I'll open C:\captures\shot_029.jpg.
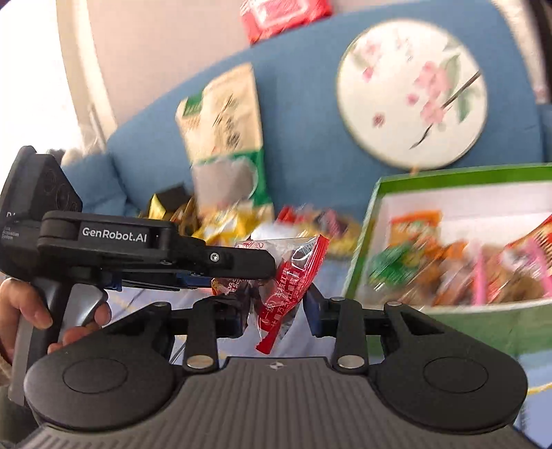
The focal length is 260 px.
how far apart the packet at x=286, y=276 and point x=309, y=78 About 33.4 centimeters apart.
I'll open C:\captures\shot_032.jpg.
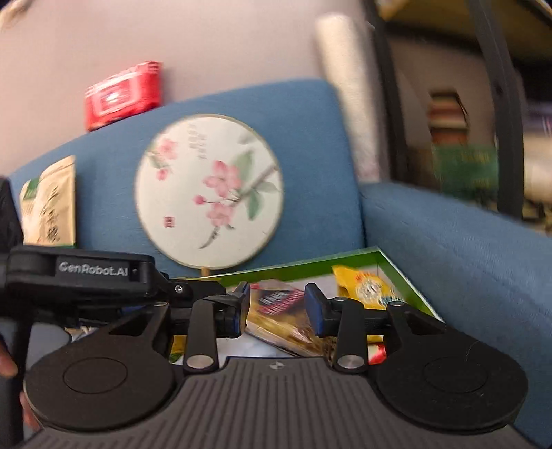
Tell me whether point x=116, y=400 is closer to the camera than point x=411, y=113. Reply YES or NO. YES.
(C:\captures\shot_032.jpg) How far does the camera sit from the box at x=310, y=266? Its depth is about 29.6 centimeters.
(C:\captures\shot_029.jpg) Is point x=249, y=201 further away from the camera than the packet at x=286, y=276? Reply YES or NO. YES.
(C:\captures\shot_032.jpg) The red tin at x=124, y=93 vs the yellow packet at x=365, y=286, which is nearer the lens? Going with the yellow packet.
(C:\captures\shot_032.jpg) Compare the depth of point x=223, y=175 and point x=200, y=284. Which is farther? Point x=223, y=175.
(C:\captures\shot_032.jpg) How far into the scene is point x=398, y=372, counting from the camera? Close to 4.9 centimeters.
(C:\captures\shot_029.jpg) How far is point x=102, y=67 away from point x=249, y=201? approx 79.1 centimeters
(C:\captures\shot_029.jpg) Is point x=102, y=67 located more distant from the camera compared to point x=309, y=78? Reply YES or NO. YES.
